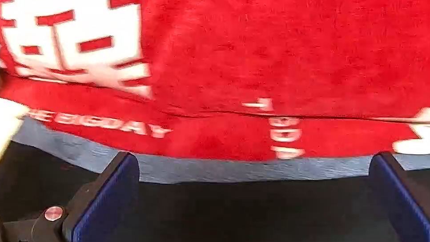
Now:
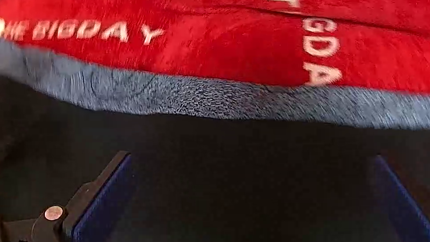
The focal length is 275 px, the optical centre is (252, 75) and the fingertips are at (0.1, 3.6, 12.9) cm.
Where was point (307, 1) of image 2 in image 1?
[273, 106]
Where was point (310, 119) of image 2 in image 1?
[282, 178]
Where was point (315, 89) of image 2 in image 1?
[282, 161]
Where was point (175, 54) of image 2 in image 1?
[181, 145]
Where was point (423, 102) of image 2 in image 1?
[357, 161]
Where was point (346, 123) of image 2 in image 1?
[306, 179]
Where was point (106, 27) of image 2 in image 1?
[125, 123]
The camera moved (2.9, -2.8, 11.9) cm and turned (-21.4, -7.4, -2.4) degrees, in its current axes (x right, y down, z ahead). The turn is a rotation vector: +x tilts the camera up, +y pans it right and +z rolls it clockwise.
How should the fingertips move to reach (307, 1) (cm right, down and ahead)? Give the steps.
Same point in image 1: (273, 106)
Lens distortion: small
Corrected for the turn = (273, 106) rotated by (21.4, 7.4, 2.4) degrees = (312, 3)
Shift in x = 312 - 307 = 5 px, too small to triangulate
Depth: about 23.4 cm
Right of the camera: about 4.8 cm
Down from the camera: about -6.5 cm
Offset = (right, down, depth) - fingertips = (4.8, -6.5, 23.4) - (0.1, 3.6, 12.9) = (4.7, -10.1, 10.5) cm
Between the fingers? no
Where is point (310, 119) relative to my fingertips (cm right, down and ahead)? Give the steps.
Same point in image 1: (282, 178)
Lens distortion: too large to triangulate
Depth: about 18.9 cm
Right of the camera = (x - centre x) * depth / focal length = (310 - 252) * 18.9 / 275 = 4.0 cm
Down from the camera = (y - centre y) * depth / focal length = (119 - 75) * 18.9 / 275 = 3.0 cm
Offset = (right, down, depth) - fingertips = (4.0, 3.0, 18.9) - (0.1, 3.6, 12.9) = (3.9, -0.6, 6.0) cm
Between the fingers? no
